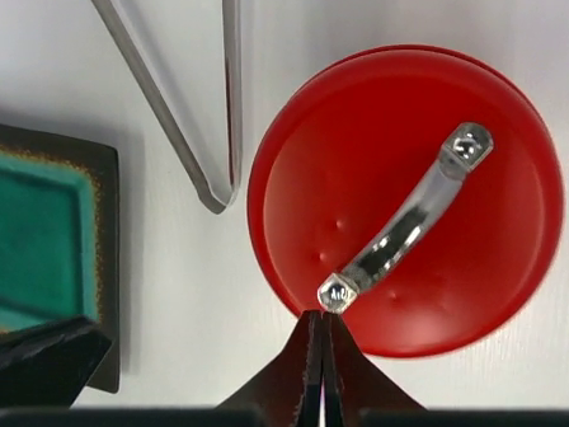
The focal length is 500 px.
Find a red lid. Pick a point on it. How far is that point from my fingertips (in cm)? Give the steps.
Where the fingertips would meet: pixel (321, 323), depth ≈ 14.9 cm
Red lid: pixel (354, 139), depth ≈ 15.6 cm
Forward = object depth − fingertip depth = 15.6 − 14.9 = 0.7 cm
Right of the fingertips ≈ 1.0 cm
Down from the fingertips ≈ -5.7 cm
Total distance = √(forward² + right² + down²) = √(0.7² + 1.0² + (-5.7)²) = 5.8 cm
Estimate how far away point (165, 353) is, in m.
0.407
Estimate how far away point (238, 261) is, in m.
0.363
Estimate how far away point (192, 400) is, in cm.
41.7
